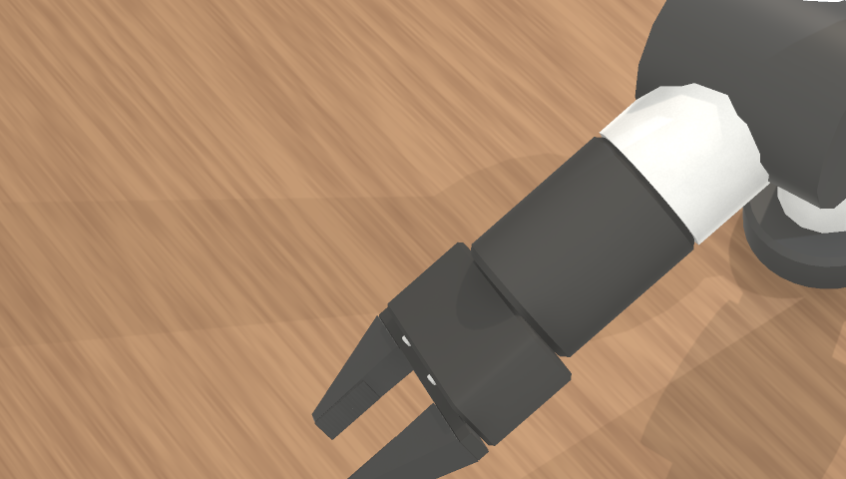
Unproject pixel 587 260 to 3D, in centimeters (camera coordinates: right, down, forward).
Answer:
(6.5, 0.8, 73.5)

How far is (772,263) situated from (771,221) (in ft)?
0.09

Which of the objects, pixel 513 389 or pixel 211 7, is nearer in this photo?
pixel 513 389

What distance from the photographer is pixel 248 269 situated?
1237 mm

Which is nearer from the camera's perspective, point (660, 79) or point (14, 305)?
point (660, 79)

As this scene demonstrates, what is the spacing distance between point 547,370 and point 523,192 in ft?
1.69

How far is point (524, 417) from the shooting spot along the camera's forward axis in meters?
0.73

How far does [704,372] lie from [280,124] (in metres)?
0.35

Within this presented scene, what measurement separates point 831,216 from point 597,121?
0.640 ft

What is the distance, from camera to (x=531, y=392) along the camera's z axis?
731 mm

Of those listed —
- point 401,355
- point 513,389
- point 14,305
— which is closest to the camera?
point 513,389

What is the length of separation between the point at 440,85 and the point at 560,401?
0.863 ft

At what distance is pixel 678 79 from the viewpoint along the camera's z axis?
74.3 centimetres

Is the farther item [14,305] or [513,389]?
[14,305]

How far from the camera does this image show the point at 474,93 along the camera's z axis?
4.220ft

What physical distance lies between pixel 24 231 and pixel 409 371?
1.841 feet

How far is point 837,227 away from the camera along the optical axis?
1.14 m

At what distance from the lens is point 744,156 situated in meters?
0.73

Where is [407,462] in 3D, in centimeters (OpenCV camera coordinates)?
(-0.6, 8.8, 73.0)

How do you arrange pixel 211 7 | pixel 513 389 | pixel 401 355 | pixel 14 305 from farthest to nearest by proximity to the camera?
pixel 211 7 → pixel 14 305 → pixel 401 355 → pixel 513 389

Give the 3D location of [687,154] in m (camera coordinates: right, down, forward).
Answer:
(0.104, -0.034, 0.733)

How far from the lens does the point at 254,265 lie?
4.062 feet

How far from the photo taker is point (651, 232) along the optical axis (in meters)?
0.74
